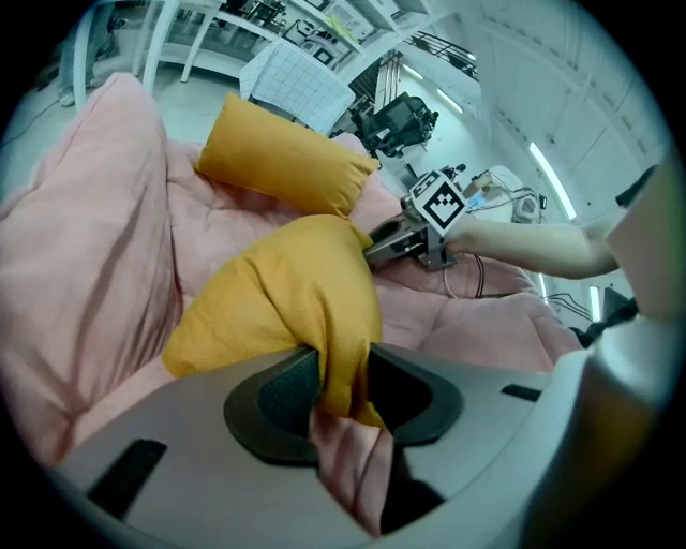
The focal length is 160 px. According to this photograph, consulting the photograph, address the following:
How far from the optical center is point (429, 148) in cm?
381.7

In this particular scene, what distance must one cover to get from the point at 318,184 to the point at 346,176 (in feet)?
0.193

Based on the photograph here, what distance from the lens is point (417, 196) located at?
212 millimetres

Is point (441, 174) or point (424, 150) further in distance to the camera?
point (424, 150)

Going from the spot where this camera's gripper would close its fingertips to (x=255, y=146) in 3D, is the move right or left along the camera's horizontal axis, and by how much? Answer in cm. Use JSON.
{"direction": "left", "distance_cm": 16.0}

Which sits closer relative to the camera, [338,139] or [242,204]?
[242,204]

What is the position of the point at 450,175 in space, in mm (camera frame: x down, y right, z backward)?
(-2595, 2987, -3466)

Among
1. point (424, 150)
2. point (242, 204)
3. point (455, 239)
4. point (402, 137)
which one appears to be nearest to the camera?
point (455, 239)

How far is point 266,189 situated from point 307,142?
0.125 m

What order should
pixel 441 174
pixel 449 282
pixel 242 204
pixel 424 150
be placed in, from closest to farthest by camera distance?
pixel 441 174 < pixel 449 282 < pixel 242 204 < pixel 424 150

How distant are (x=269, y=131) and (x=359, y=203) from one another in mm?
249

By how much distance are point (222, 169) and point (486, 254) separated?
0.515 meters

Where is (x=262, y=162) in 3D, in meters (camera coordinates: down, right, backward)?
(-0.203, -0.145, -0.250)

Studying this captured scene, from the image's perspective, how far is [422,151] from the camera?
391.6cm

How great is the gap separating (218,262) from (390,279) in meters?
0.326

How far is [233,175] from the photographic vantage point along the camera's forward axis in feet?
0.865

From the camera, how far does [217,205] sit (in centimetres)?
28.5

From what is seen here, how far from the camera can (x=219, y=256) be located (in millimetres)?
250

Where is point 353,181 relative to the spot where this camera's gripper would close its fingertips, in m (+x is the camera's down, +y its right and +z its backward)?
(-0.239, 0.020, -0.198)

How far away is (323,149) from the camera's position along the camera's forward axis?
0.860 ft

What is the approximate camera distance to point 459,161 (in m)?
3.421

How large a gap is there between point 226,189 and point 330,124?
1.077m

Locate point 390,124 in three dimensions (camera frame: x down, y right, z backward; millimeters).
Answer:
(-1671, 578, -1416)

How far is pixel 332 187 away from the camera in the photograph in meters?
0.299

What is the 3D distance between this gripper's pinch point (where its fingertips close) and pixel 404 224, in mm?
211

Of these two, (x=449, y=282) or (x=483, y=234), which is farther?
(x=449, y=282)
